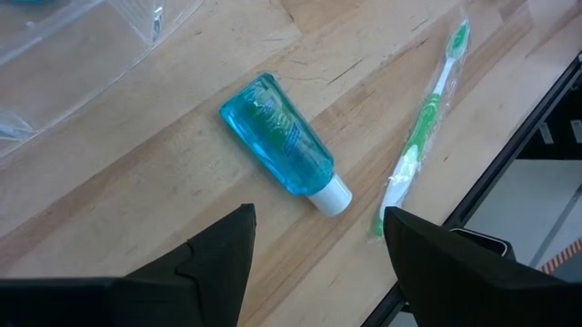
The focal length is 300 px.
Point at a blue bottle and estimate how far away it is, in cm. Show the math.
Pixel: (282, 150)
Edges: (242, 90), (340, 212)
Size in the image = √((340 − 242)² + (212 − 90)²) = 156 px
Real size ≈ 8.9 cm
Depth = focal length × real size ÷ size in the image = 300 × 8.9 ÷ 156 = 17.1 cm
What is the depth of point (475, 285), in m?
0.061
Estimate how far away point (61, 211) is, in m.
0.133
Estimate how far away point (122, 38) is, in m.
0.141
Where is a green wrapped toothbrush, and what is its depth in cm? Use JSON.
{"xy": [423, 135], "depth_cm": 21.9}
